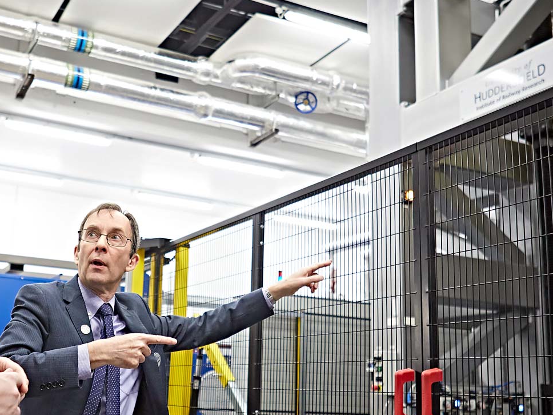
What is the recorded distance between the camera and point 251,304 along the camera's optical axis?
305cm

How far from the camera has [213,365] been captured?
413 centimetres

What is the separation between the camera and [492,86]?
11.5 ft

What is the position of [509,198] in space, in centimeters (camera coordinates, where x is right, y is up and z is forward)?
(77, 3, 249)

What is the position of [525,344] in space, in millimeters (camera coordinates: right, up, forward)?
(1399, -785, 4215)

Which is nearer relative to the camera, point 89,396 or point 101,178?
point 89,396

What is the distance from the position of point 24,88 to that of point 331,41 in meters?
3.81

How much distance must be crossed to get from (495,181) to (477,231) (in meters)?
0.18

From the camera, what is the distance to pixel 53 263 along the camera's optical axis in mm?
7618

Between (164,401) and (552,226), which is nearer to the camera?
(552,226)

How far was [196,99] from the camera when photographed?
8.77 meters

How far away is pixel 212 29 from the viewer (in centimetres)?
864

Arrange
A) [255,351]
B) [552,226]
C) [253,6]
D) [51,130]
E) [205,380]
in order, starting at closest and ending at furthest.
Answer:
[552,226] < [255,351] < [205,380] < [253,6] < [51,130]

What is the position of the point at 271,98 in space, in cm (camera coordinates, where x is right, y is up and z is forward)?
(-9, 155, 998)

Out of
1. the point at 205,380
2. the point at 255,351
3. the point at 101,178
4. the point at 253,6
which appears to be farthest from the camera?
the point at 101,178

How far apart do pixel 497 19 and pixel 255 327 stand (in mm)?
2068

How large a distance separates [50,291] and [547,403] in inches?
78.3

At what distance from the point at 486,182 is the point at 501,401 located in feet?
2.39

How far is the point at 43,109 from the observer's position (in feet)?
29.5

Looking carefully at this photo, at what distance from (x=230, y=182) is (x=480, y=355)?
10.6 m

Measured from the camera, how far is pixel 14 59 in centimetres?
753

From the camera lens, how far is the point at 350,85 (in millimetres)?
9058

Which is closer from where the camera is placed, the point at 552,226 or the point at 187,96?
the point at 552,226
